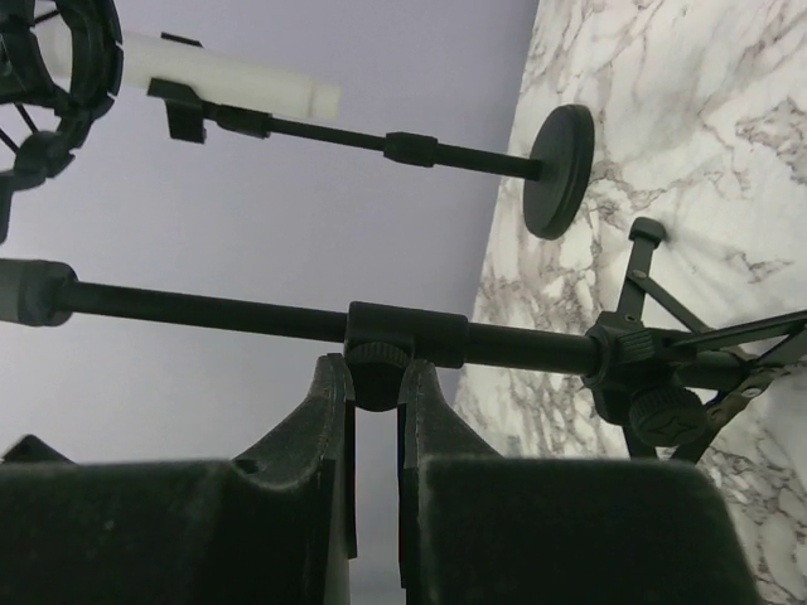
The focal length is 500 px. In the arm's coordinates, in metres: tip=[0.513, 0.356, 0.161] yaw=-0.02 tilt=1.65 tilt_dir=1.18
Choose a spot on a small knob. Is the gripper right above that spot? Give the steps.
Small knob: pixel (668, 415)
Going straight down, the gripper lands at: (642, 410)
Offset right in the picture ~ 0.002 m
Offset up in the picture ~ -0.004 m
Picture right, in the arm's axes = (cos(yaw), sin(yaw)) = (cos(-0.02), sin(-0.02)) = (1.000, -0.020)
Picture up, in the arm's axes = (-sin(yaw), cos(yaw)) = (0.020, 1.000)
Move = offset right * picture right + offset up * picture up = 0.002 * (1.000, -0.020) + (-0.004) * (0.020, 1.000) = (0.002, -0.004) m
Target = tip + move = (0.513, 0.356) + (0.002, -0.004) = (0.515, 0.352) m
Distance to move = sqrt(0.002**2 + (-0.004)**2) = 0.004 m
Lined up (within 0.02 m)? 0.004 < 0.02, so yes
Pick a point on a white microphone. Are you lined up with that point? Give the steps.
White microphone: pixel (225, 81)
Going straight down, the gripper lands at: (642, 410)
Offset right in the picture ~ 0.040 m (measured parallel to the ground, though from here the point appears left of the landing spot)
Offset up in the picture ~ 0.240 m
Picture right, in the arm's axes = (cos(yaw), sin(yaw)) = (cos(-0.02), sin(-0.02)) = (1.000, -0.020)
Picture up, in the arm's axes = (-sin(yaw), cos(yaw)) = (0.020, 1.000)
Move = offset right * picture right + offset up * picture up = 0.040 * (1.000, -0.020) + 0.240 * (0.020, 1.000) = (0.045, 0.239) m
Target = tip + move = (0.513, 0.356) + (0.045, 0.239) = (0.558, 0.595) m
Distance to move = sqrt(0.045**2 + 0.239**2) = 0.243 m
Lined up (within 0.02 m)? 0.243 >= 0.02, so no
